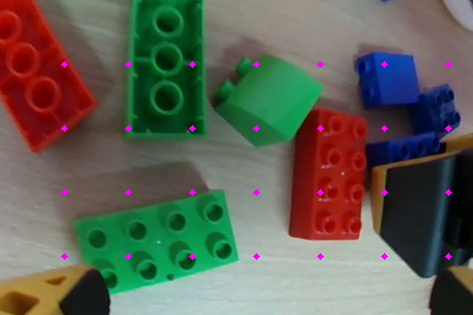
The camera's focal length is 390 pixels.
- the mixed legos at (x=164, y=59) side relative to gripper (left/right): left
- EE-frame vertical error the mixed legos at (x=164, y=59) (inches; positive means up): 1.2
